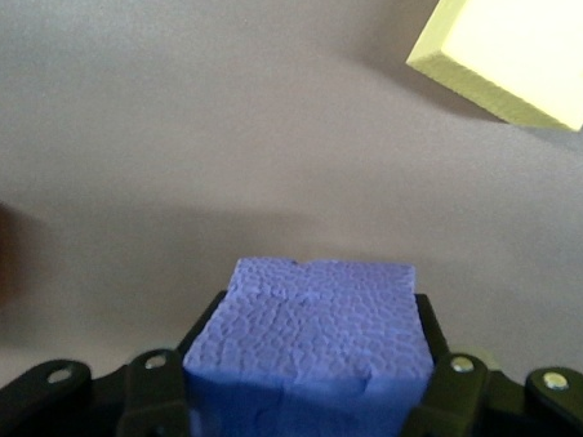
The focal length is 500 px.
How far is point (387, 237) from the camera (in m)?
0.237
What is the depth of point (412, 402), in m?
0.108
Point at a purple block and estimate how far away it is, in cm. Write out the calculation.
Position in the image: (311, 357)
Edges: (187, 353), (428, 353)
Size in pixels = 428 - 187 = 241 px
True size ≈ 5.7 cm
Depth = focal length × true size / size in pixels = 500 × 5.7 / 241 = 11.8 cm
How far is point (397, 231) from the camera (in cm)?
23.7
